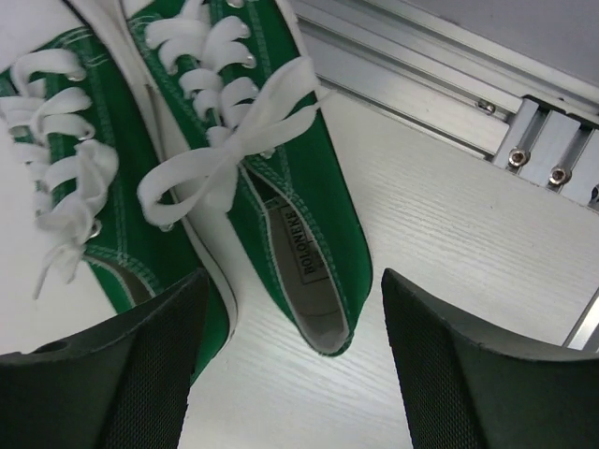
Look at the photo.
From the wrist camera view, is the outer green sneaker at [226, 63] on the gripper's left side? Yes.
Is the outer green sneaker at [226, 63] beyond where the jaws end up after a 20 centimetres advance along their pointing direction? No.
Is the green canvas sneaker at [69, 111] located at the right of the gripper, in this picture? No.
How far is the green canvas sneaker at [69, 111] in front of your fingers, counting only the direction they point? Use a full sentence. The forward distance from the fingertips along the gripper's axis to the green canvas sneaker at [69, 111] is 7.9 centimetres.
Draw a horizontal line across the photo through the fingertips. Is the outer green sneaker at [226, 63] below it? No.
